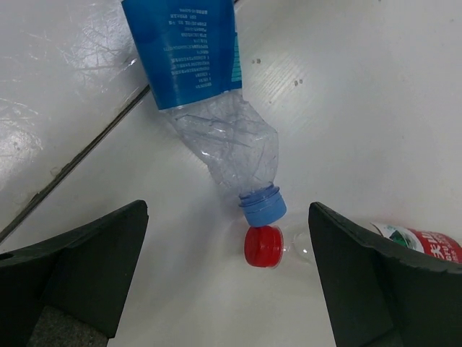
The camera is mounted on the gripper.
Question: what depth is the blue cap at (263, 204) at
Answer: about 20.5cm

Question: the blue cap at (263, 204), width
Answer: about 3.1cm

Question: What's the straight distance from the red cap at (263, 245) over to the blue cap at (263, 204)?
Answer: about 2.9cm

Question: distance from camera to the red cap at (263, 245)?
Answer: about 20.3cm

